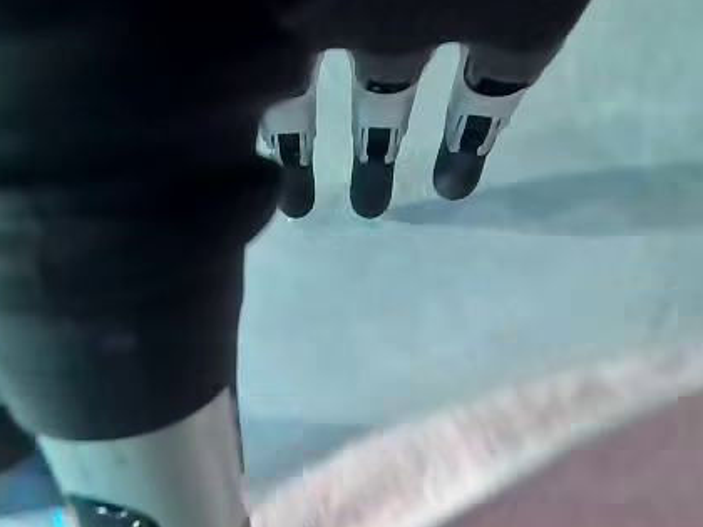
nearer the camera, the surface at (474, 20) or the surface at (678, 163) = the surface at (474, 20)
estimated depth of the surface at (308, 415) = 20 centimeters
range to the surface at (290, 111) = 15 centimeters
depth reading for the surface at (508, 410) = 20 centimeters
